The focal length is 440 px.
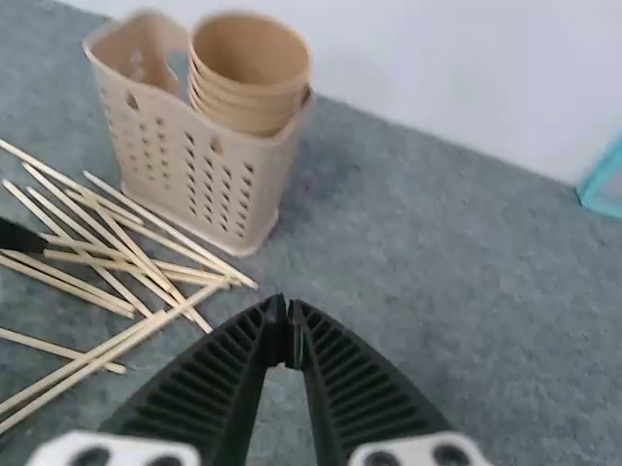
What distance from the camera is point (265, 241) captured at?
0.411 meters

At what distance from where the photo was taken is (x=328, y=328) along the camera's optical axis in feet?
0.385

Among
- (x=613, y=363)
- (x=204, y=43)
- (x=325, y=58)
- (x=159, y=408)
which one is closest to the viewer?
(x=159, y=408)

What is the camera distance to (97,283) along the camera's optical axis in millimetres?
363

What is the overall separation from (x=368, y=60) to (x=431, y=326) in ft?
1.038

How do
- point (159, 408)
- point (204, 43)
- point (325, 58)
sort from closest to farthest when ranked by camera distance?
point (159, 408) → point (204, 43) → point (325, 58)

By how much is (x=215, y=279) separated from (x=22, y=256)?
15.6 centimetres

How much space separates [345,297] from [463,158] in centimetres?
24.1

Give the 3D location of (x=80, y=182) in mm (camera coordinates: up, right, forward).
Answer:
(44, -211, 414)

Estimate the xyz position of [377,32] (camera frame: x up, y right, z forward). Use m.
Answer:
(0.221, 0.079, 0.497)

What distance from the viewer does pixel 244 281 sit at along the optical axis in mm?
383

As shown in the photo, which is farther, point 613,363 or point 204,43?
point 613,363

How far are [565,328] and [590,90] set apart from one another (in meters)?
0.265

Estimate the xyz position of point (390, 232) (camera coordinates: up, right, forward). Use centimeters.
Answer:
(-0.4, 8.4, 44.2)

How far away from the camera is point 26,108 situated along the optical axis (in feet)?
1.473

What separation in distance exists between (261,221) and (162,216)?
9.6 centimetres

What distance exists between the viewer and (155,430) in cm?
8.1

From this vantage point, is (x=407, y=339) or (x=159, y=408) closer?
(x=159, y=408)

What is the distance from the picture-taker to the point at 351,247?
42.4 centimetres

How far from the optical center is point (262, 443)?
1.058ft

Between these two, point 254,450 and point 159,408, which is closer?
point 159,408

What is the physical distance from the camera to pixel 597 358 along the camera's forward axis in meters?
0.409

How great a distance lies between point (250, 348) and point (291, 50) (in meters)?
0.259
